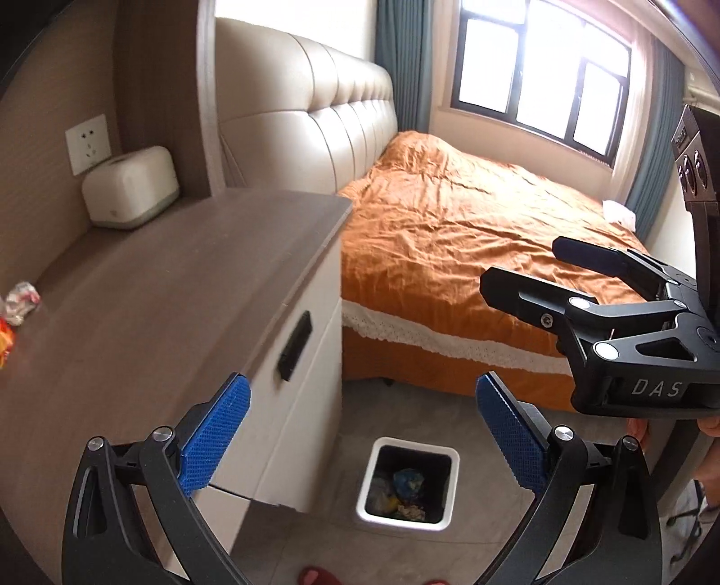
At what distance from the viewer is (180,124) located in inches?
10.34

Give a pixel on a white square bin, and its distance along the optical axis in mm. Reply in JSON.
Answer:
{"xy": [413, 448], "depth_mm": 572}

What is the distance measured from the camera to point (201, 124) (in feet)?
0.86

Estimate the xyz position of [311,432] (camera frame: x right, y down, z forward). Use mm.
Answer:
(-85, 226, 435)

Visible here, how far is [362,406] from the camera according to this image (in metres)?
0.95

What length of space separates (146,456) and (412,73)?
2329 mm

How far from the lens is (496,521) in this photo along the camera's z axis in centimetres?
61.8

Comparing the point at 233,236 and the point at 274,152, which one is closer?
the point at 233,236

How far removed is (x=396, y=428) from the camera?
2.934ft

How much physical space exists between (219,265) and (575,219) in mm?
1629

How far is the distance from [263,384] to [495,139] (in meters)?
2.42

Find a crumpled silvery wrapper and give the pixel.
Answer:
[20,300]

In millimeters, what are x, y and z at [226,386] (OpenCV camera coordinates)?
(-52, 33, 94)

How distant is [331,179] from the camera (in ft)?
2.47

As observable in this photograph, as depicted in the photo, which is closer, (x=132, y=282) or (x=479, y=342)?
(x=132, y=282)

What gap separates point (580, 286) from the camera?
2.293 ft

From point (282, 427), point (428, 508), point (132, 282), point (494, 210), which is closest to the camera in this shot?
point (132, 282)

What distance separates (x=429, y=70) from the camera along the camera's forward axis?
150.9 centimetres

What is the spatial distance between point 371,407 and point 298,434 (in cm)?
63.8
